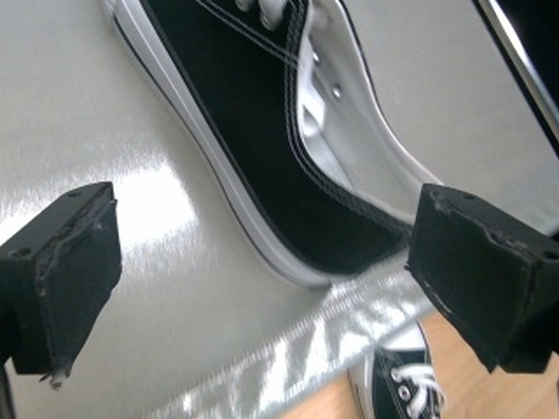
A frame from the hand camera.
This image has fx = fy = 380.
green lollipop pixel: Not in this picture
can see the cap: 0
depth of the shoe at column 248, row 112 (millimetres): 367
